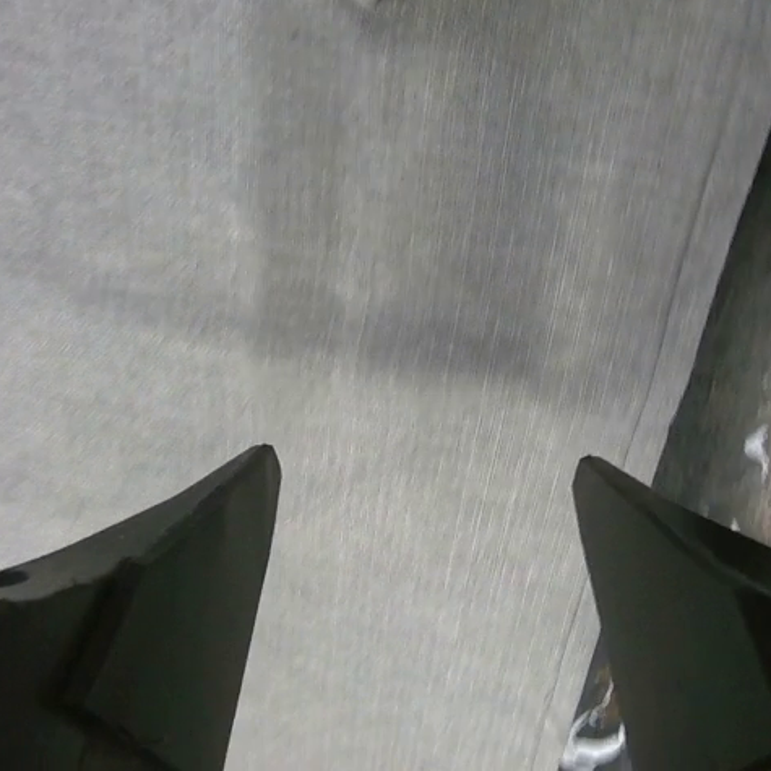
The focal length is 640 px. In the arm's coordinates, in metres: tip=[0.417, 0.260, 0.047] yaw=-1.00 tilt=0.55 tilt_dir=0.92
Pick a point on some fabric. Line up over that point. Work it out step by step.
Fabric: at (403, 242)
Going straight down, the gripper lands at: (452, 405)
Offset right in the picture ≈ -0.013 m
Offset up in the picture ≈ 0.048 m
Picture right, in the arm's axes = (cos(yaw), sin(yaw)) = (cos(-1.00), sin(-1.00)) = (0.540, -0.841)
Picture up, in the arm's axes = (-sin(yaw), cos(yaw)) = (0.841, 0.540)
Move = offset right × picture right + offset up × picture up = -0.013 × (0.540, -0.841) + 0.048 × (0.841, 0.540) = (0.033, 0.037) m
Goal = tip + move = (0.417, 0.260) + (0.033, 0.037) = (0.450, 0.297) m
Distance to move = √(0.033² + 0.037²) = 0.050 m
Lined up before the move (within 0.02 m)? 0.050 ≥ 0.02, so no
